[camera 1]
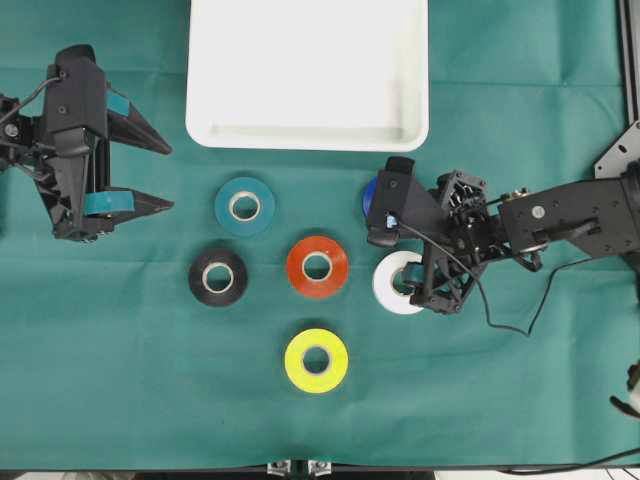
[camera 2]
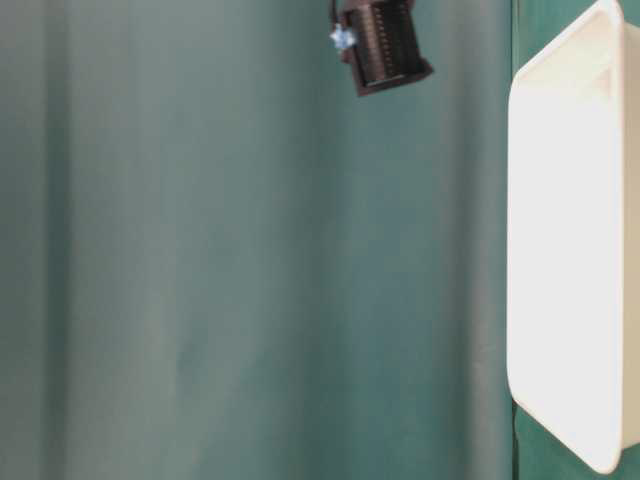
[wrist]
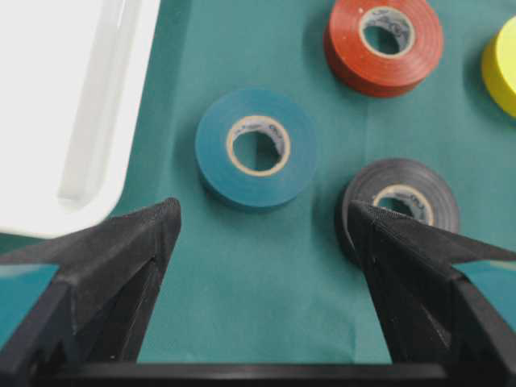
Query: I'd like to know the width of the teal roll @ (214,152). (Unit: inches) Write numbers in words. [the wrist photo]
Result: three inches
